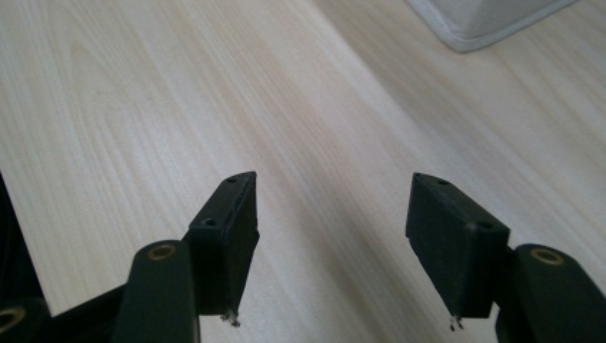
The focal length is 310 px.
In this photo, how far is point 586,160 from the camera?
5.23 inches

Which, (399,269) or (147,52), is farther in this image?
(147,52)

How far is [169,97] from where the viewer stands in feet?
0.558

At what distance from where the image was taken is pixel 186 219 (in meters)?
0.154

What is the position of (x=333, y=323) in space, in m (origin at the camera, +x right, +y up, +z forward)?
(0.013, -0.066, 0.134)

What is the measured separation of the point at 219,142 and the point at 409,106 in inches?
3.80

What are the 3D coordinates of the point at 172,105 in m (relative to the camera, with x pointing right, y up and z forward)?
(-0.071, 0.036, 0.169)

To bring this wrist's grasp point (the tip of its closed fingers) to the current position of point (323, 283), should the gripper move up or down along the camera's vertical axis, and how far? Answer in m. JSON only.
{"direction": "down", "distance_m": 0.043}

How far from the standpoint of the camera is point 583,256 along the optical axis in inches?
4.92

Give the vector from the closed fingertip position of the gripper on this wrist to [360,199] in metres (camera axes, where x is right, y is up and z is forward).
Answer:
(0.018, -0.006, 0.031)

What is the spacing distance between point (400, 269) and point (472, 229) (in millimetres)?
73

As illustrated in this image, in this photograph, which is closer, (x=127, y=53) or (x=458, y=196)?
(x=458, y=196)

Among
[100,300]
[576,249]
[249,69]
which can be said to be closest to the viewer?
[100,300]

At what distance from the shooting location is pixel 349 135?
15.1 cm

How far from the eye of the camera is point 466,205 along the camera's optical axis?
0.251 ft

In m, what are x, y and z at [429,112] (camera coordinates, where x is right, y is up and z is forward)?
(0.061, 0.028, 0.148)

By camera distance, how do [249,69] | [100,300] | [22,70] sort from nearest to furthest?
1. [100,300]
2. [249,69]
3. [22,70]

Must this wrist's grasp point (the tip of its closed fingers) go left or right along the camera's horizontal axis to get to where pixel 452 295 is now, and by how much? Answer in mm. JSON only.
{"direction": "right", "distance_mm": 28}

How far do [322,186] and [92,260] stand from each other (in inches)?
4.82

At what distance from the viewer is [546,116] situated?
0.457 ft

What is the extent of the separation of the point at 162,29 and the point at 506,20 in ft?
0.588

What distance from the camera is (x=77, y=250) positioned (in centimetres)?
15.9

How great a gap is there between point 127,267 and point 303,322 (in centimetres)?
9.0

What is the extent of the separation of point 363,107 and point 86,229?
6.12 inches

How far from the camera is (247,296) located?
142mm

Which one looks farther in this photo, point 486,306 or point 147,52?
point 147,52

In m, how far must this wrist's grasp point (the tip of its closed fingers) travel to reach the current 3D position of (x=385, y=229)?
0.043
